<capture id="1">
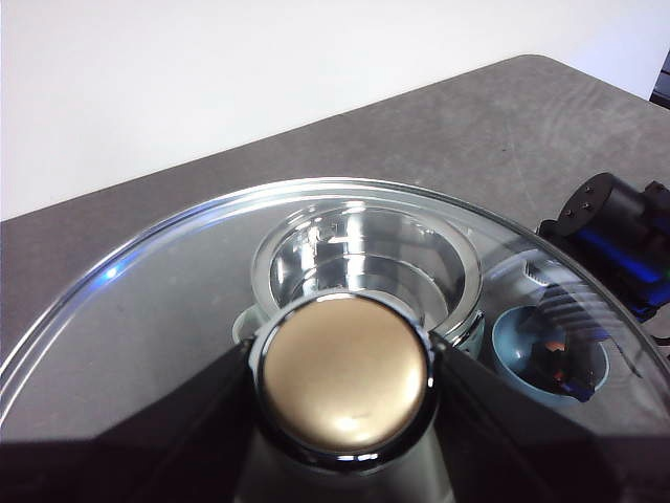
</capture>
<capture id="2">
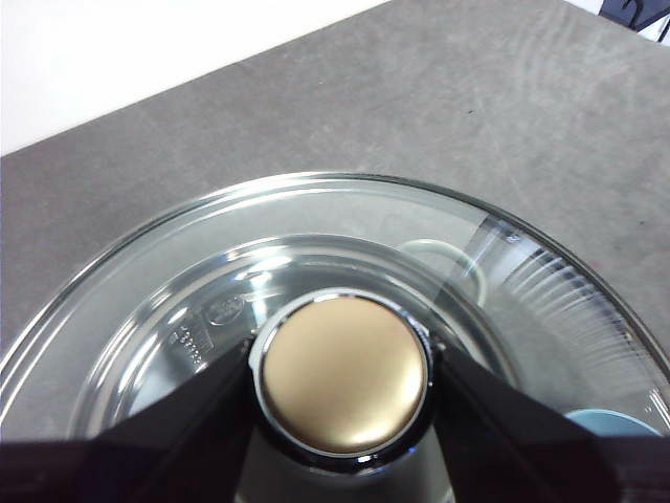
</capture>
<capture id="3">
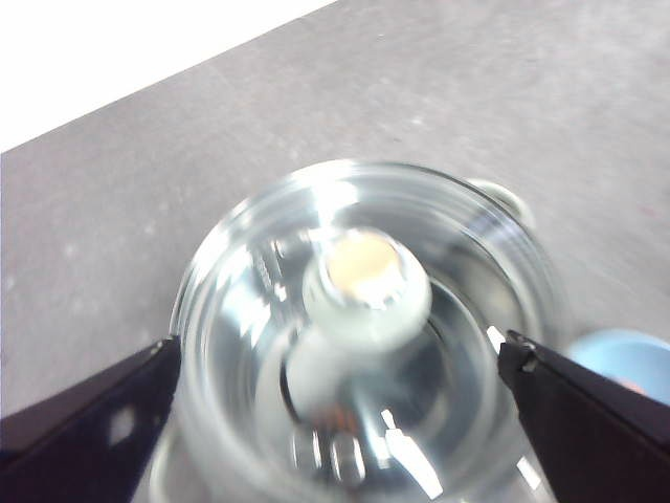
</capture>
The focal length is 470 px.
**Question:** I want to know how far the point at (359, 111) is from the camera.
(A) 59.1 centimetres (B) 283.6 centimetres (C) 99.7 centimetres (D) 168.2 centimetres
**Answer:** A

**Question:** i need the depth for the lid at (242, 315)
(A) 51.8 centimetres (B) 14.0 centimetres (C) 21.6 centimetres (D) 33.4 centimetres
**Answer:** D

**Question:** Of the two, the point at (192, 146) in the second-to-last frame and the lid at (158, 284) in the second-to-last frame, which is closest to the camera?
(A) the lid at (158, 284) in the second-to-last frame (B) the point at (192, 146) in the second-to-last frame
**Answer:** A

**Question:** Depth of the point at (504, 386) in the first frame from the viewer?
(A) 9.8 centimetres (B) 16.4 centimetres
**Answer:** A

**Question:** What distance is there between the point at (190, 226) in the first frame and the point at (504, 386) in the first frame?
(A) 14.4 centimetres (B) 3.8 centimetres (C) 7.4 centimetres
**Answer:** A

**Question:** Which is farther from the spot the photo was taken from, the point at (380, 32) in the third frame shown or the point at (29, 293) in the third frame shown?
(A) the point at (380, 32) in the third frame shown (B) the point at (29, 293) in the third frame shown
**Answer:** A

